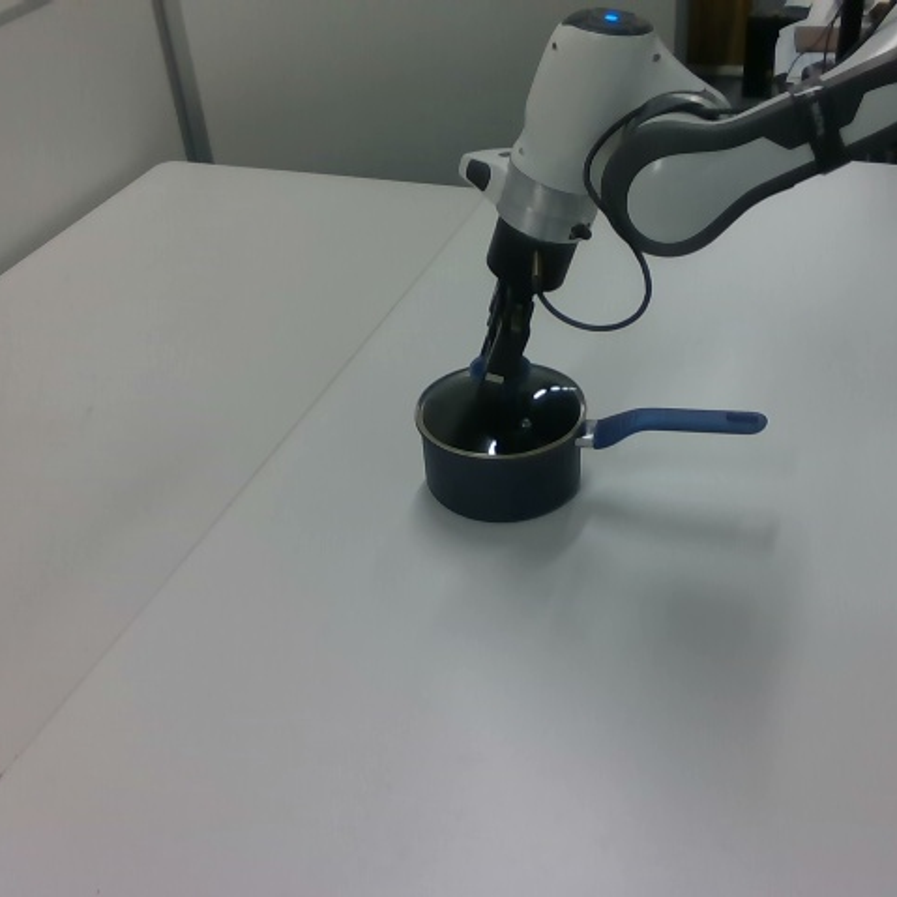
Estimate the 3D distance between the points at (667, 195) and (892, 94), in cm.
16.5
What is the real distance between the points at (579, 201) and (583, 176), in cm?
2.1
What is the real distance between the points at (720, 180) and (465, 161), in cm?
26.5
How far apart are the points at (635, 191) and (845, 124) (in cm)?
15.1
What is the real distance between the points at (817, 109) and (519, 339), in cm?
31.4
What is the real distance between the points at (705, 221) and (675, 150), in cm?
5.7
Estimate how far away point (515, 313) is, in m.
1.01
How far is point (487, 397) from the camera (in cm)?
106.3
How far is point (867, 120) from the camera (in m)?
0.80
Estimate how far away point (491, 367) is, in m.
1.02
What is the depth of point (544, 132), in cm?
91.5
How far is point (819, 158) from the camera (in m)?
0.81
